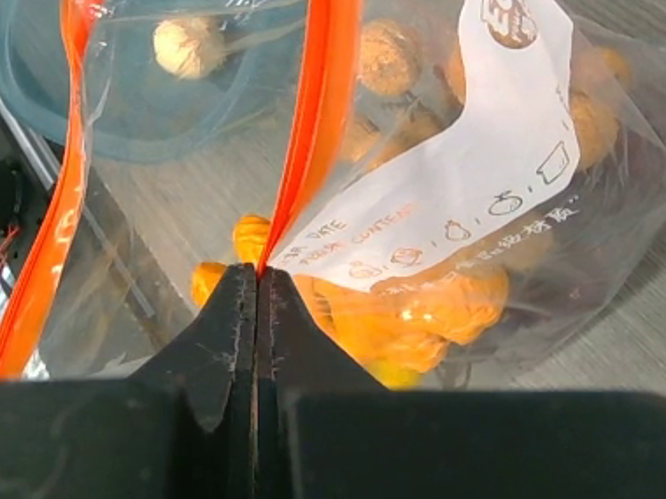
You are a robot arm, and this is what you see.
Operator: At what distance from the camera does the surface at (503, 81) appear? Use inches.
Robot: 6.7
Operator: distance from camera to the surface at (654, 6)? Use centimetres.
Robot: 32.7
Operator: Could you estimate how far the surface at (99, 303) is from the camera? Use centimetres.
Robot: 50.9
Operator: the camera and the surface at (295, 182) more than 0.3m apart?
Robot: nope
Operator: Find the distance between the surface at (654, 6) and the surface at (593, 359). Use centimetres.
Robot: 16.9
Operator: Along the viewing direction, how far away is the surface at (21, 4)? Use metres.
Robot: 0.438
